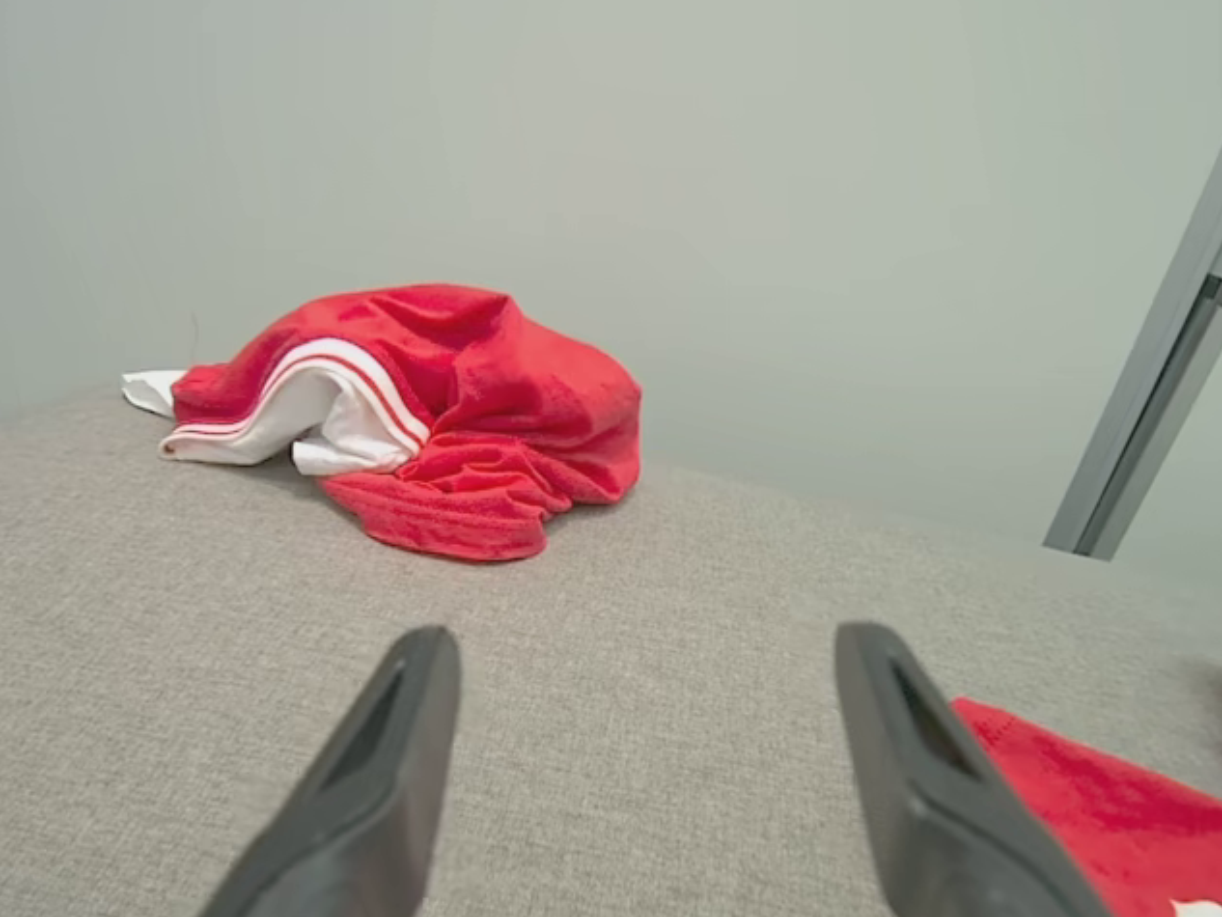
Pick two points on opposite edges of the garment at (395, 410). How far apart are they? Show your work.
True size ≈ 20.9 cm
Edges: (185, 372), (637, 454)
Size in the image = √((637 - 185)² + (454 - 372)²) = 459 px
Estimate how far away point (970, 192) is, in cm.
69.9
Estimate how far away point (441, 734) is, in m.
0.093
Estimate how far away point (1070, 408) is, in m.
0.772
